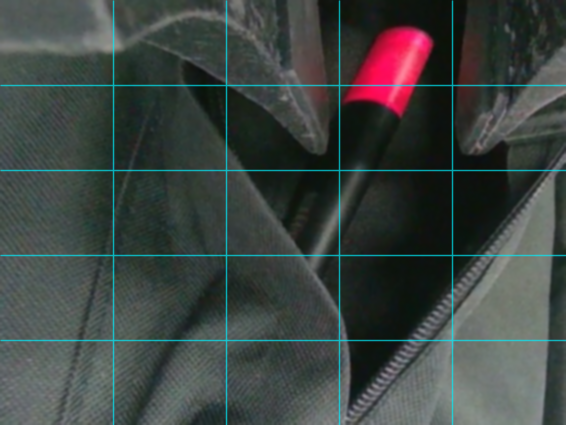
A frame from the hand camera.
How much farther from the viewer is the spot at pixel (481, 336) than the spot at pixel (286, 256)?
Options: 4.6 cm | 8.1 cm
8.1 cm
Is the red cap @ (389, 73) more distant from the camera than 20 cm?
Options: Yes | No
No
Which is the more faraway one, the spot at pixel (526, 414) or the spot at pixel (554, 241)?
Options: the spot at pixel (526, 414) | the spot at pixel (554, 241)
the spot at pixel (554, 241)
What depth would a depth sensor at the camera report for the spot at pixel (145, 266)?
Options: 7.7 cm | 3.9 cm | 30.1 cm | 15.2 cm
15.2 cm
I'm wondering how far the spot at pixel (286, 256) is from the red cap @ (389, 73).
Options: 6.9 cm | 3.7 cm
6.9 cm
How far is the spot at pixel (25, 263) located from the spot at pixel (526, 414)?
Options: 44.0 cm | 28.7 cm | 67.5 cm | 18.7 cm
18.7 cm
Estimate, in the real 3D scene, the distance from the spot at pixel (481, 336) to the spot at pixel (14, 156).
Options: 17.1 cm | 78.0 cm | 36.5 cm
17.1 cm
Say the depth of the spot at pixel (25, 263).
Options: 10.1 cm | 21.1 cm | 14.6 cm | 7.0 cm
14.6 cm
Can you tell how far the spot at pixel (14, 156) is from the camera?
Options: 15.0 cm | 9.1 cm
15.0 cm
